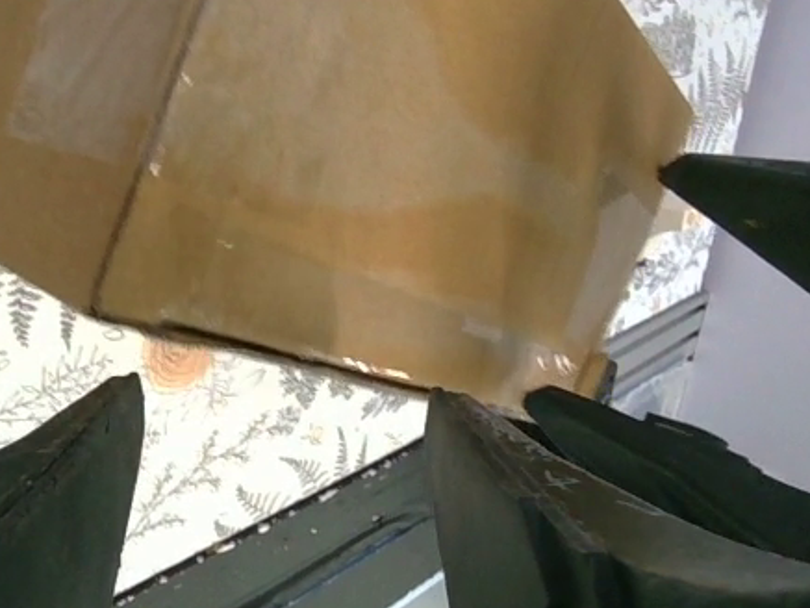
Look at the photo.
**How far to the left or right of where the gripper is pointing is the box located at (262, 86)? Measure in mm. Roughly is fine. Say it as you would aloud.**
four millimetres left

